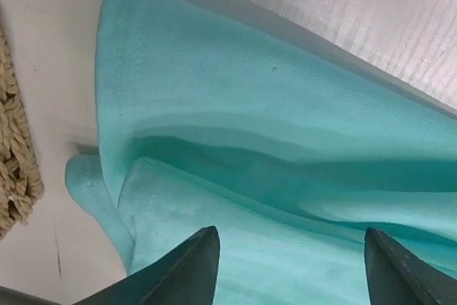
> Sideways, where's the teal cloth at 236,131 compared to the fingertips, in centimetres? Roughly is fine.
2 centimeters to the left
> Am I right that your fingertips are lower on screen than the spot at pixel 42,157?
yes
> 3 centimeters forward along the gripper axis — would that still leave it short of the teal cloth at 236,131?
yes
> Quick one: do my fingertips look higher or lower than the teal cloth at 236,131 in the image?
lower
